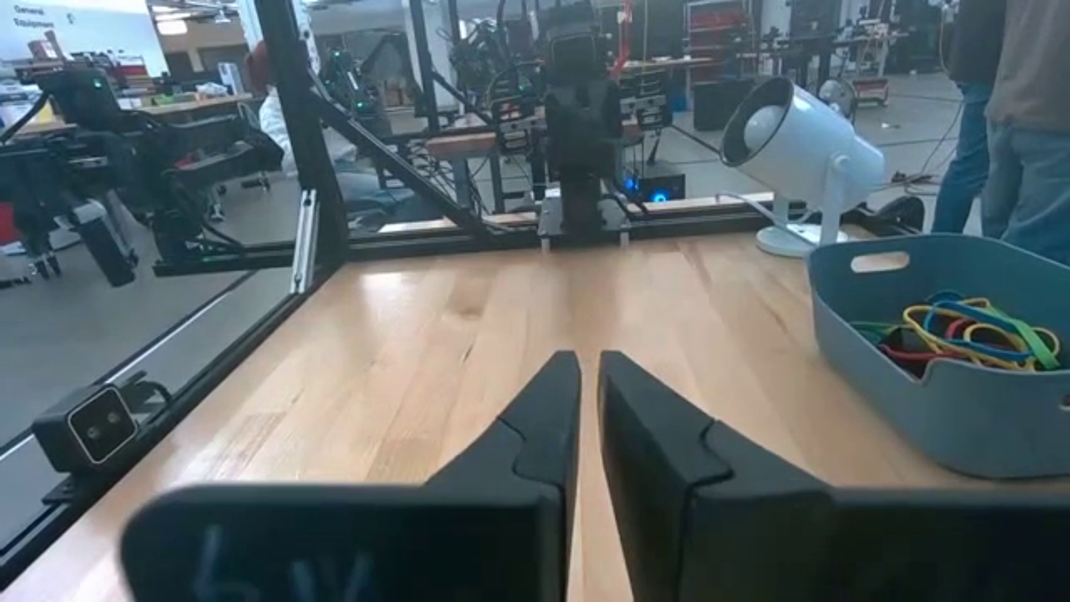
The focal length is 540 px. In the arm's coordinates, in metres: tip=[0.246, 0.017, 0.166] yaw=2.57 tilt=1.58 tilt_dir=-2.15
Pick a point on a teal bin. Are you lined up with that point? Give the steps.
Teal bin: pixel (982, 417)
Spot straight below the gripper: below the image
Offset right in the image ≈ 0.214 m
Offset up in the image ≈ 0.148 m
Image right, in the arm's axes = (cos(yaw), sin(yaw)) = (cos(2.57), sin(2.57)) = (-0.841, 0.541)
Image up, in the arm's axes = (-sin(yaw), cos(yaw)) = (-0.541, -0.841)
Move = offset right · image right + offset up · image up = 0.214 · (-0.841, 0.541) + 0.148 · (-0.541, -0.841) = (-0.260, -0.009) m
Target = tip + move = (0.246, 0.017) + (-0.260, -0.009) = (-0.014, 0.008) m
Length of the move = √((-0.260)² + (-0.009)²) = 0.260 m
Lined up (within 0.02 m)? 0.260 ≥ 0.02, so no
